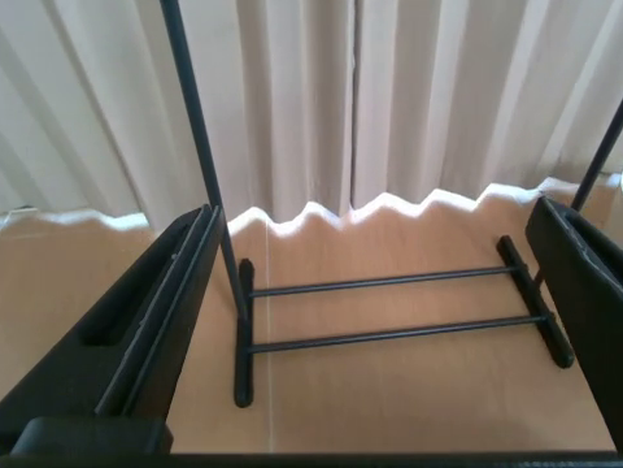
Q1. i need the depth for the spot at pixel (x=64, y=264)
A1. 129.5 centimetres or so.

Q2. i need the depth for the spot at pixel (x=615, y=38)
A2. 105.7 centimetres or so.

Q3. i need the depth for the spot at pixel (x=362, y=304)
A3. 112.2 centimetres or so.

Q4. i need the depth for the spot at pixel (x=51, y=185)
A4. 128.5 centimetres or so.

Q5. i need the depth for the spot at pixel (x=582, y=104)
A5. 119.5 centimetres or so.

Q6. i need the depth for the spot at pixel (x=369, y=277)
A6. 118.9 centimetres or so.

